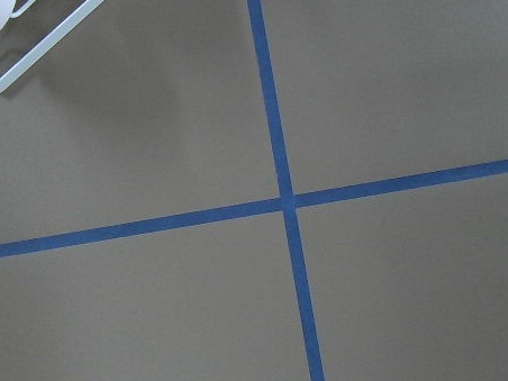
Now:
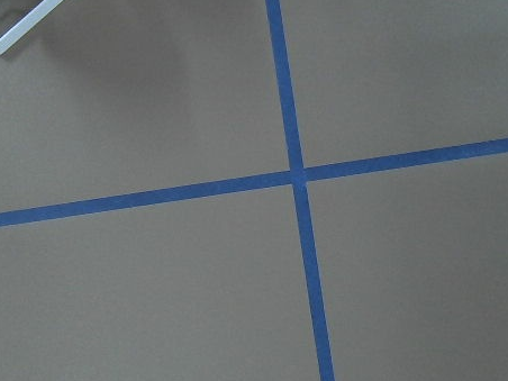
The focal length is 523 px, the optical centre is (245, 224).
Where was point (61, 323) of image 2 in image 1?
[62, 349]
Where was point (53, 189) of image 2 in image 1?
[53, 220]
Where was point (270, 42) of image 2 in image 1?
[258, 75]
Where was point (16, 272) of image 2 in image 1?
[18, 301]
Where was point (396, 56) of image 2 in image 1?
[379, 86]
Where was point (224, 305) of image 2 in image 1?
[219, 328]
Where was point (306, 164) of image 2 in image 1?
[295, 191]
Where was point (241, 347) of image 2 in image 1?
[236, 370]
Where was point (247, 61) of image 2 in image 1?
[237, 93]
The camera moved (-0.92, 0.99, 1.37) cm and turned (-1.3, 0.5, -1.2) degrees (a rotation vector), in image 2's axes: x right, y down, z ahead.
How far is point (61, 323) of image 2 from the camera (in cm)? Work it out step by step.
Match in image 1: (62, 349)
Lens distortion: small
Without the rotation = (62, 349) rotated by (1.3, -0.5, 1.2) degrees = (55, 333)
Parallax in y = 333 - 323 = 10 px
Pixels from centre = 333 - 224 = 109 px
Depth = (focal length * move down - pixels from centre * move ahead) / parallax = (523 * 0.99 - 109 * 1.37) / 10 = (517.77 - 149.33) / 10 = 368.44 / 10 = 36.8 cm
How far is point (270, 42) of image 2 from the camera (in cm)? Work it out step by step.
Match in image 1: (258, 75)
Lens distortion: small
Without the rotation = (258, 75) rotated by (1.3, -0.5, 1.2) degrees = (257, 62)
Parallax in y = 62 - 42 = 20 px
Pixels from centre = 62 - 224 = -162 px
Depth = (focal length * move down - pixels from centre * move ahead) / parallax = (523 * 0.99 - (-162) * 1.37) / 20 = (517.77 - (-221.94)) / 20 = 739.71 / 20 = 37.0 cm
